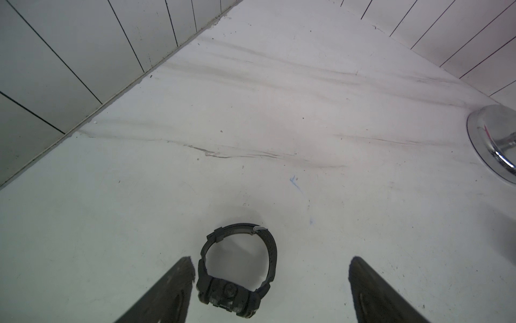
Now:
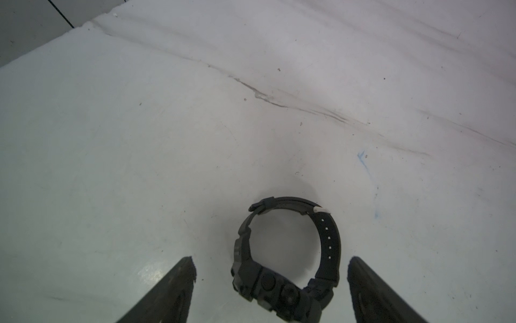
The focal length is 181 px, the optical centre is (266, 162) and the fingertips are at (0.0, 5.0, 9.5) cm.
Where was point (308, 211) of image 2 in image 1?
[253, 231]
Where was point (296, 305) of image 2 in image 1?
[235, 296]
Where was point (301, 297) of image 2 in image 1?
[239, 290]
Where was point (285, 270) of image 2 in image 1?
[241, 280]
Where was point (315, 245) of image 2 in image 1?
[265, 256]
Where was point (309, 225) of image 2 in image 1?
[259, 242]
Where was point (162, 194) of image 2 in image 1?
[142, 244]
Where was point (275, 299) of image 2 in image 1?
[219, 295]
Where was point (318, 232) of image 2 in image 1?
[266, 245]
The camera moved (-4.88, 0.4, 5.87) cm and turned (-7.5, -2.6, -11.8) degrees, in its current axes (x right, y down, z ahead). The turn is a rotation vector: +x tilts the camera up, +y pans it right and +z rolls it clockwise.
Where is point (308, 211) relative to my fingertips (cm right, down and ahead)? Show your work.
In image 1: (253, 231)
Lens distortion: small
Without the rotation = (253, 231) rotated by (7.5, 2.6, 11.8) degrees = (251, 202)
Parallax in x = 251 - 308 = -57 px
Pixels from centre = 251 - 266 = -15 px
Depth = (focal length * move right - pixels from centre * move ahead) / parallax = (181 * (-4.88) - (-15) * 5.87) / (-57) = (-883.28 - (-88.05)) / (-57) = -795.23 / (-57) = 14.0 cm
Right of the camera ≈ 3.2 cm
Down from the camera ≈ 3.6 cm
Offset = (right, down, depth) - fingertips = (3.2, 3.6, 14.0) - (0.0, 5.0, 9.5) = (3.2, -1.4, 4.5) cm
Would the fingertips close on that exact spot? no
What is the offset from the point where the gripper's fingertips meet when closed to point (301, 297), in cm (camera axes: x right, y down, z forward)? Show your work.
In image 1: (239, 290)
Lens distortion: small
Without the rotation = (239, 290) rotated by (7.5, 2.6, 11.8) degrees = (228, 250)
Parallax in x = 228 - 301 = -73 px
Pixels from centre = 228 - 266 = -38 px
Depth = (focal length * move right - pixels from centre * move ahead) / parallax = (181 * (-4.88) - (-38) * 5.87) / (-73) = (-883.28 - (-223.06)) / (-73) = -660.22 / (-73) = 9.0 cm
Right of the camera ≈ 1.7 cm
Down from the camera ≈ 6.3 cm
Offset = (right, down, depth) - fingertips = (1.7, 6.3, 9.0) - (0.0, 5.0, 9.5) = (1.7, 1.3, -0.5) cm
Would the fingertips close on that exact spot? yes
